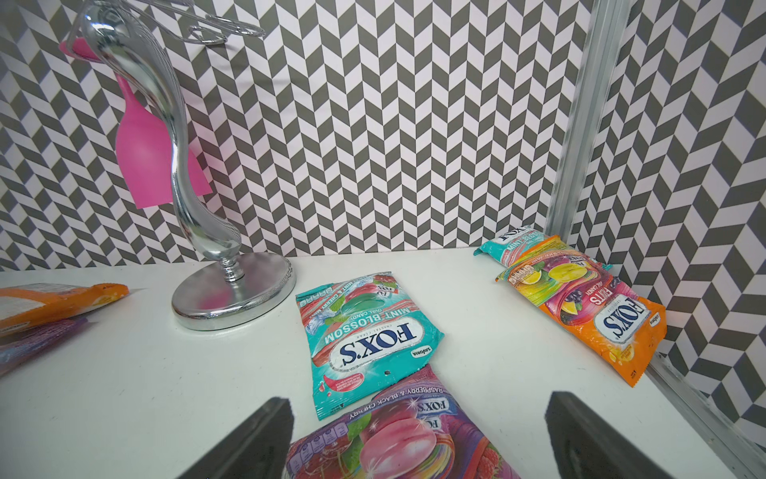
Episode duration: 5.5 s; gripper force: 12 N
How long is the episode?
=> The episode lasts 5.5 s.
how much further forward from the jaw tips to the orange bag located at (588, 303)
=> 18.4 centimetres
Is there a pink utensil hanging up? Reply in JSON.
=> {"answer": "yes"}
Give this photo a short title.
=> Candy Bags Beside a Chrome Stand
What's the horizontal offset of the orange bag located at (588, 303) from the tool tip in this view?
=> right by 20.7 centimetres
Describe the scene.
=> Several colorful candy bags lie on a white surface, in teal, orange and dark purple packaging. A shiny chrome stand with a pink utensil hanging from it is at the left. The walls behind and to the right have a black, grey and white geometric zigzag pattern.
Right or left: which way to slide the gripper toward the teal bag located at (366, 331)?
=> left
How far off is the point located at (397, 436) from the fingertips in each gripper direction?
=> left by 0.6 centimetres, down by 10.9 centimetres, forward by 5.3 centimetres
